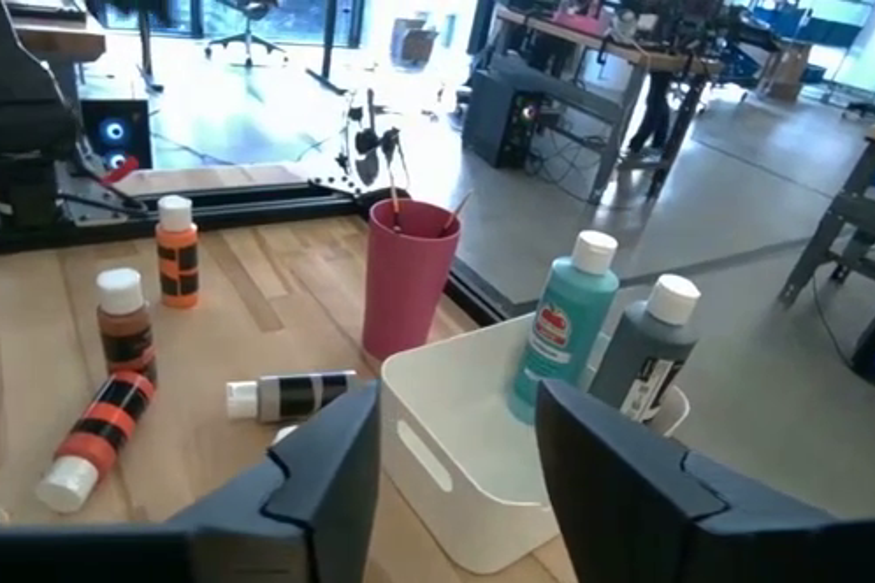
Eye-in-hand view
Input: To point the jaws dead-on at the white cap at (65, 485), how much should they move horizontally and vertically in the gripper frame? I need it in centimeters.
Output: left 21.4 centimeters; down 15.5 centimeters
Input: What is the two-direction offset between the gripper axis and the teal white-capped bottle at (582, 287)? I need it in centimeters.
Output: right 10.5 centimeters; down 7.0 centimeters
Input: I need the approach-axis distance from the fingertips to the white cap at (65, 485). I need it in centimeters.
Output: 17.6 centimeters
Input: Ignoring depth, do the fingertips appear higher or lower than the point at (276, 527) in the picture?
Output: higher
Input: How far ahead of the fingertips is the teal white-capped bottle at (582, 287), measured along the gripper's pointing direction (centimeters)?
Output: 28.6 centimeters
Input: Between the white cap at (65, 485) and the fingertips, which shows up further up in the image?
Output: the fingertips
